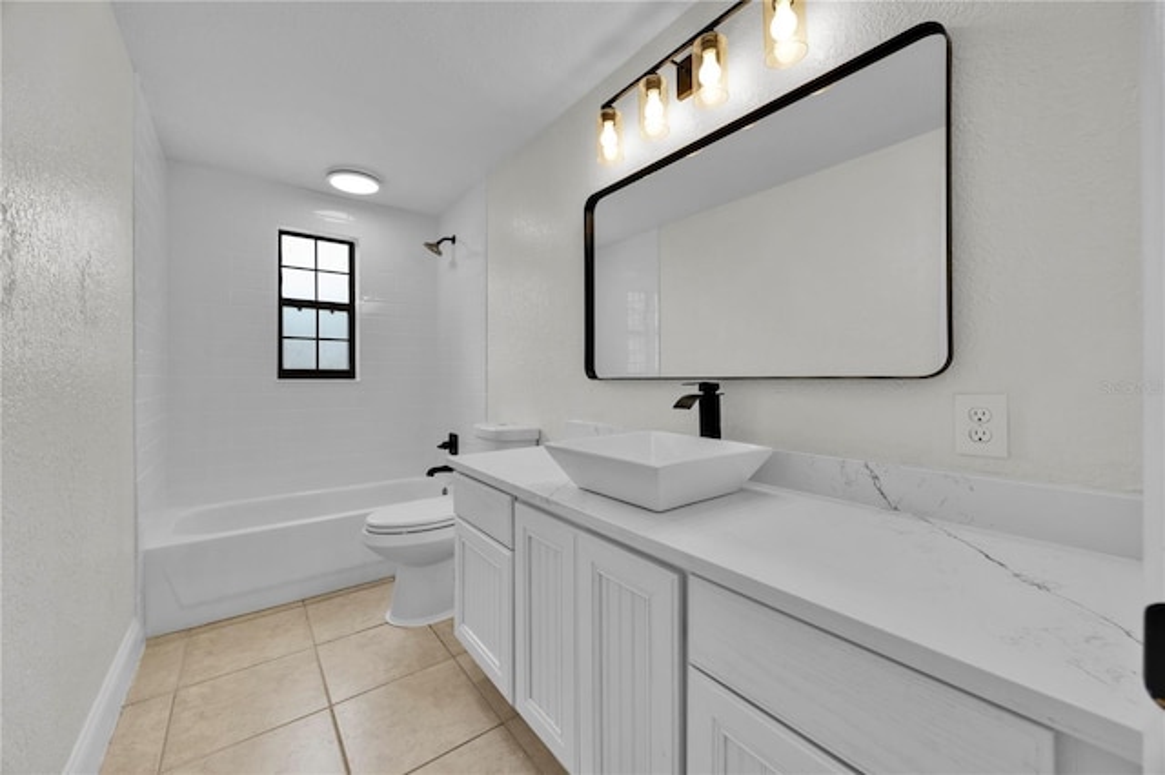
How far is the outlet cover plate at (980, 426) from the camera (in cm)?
95.3
